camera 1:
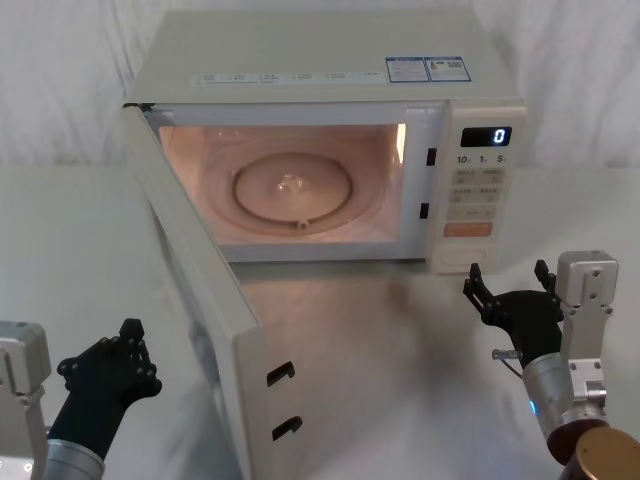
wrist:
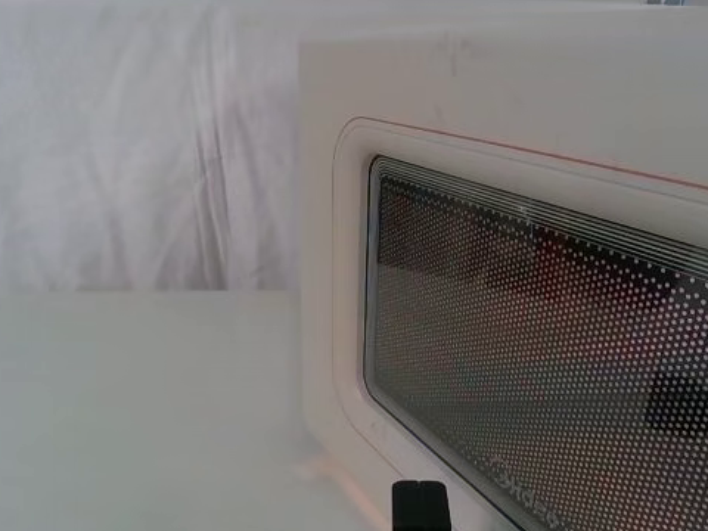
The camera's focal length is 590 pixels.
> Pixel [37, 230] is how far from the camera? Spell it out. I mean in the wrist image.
Twenty-six inches
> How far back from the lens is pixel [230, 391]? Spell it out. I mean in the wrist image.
Eighteen inches
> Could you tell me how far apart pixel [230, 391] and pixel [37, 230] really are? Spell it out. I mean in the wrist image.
Fourteen inches
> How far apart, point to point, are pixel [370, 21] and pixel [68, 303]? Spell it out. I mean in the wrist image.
Seventeen inches
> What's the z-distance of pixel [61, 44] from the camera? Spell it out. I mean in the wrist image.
Twenty-four inches
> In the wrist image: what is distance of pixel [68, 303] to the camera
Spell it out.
Twenty-four inches
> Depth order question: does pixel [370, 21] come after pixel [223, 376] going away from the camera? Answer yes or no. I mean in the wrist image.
Yes
